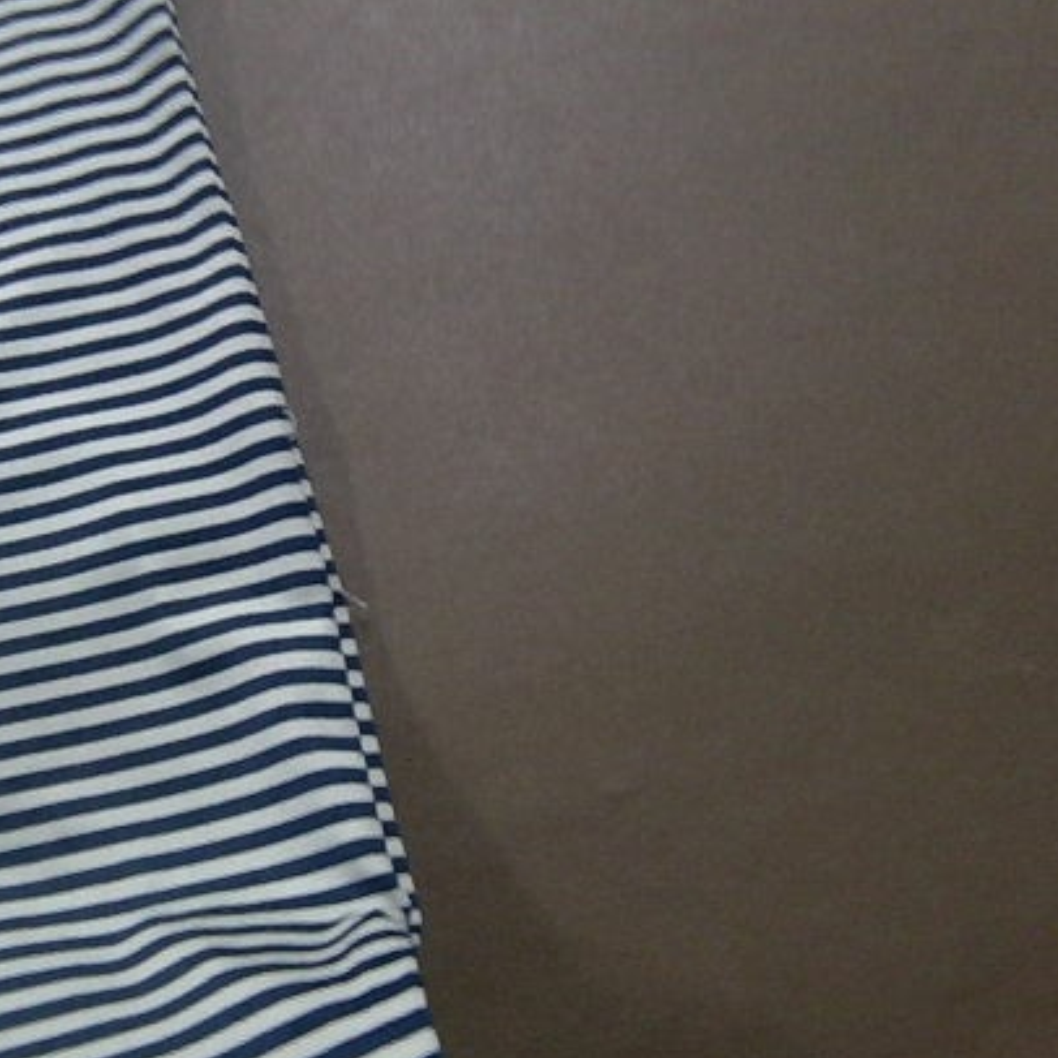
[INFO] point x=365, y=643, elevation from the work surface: 0.0 cm.
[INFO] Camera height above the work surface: 21.8 cm.
